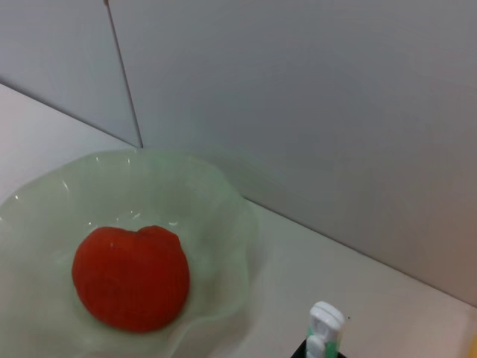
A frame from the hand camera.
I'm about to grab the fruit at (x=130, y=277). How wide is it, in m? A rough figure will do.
Around 0.09 m

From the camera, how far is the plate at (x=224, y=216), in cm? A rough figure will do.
Around 38 cm

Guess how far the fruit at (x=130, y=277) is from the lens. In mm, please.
Around 319 mm

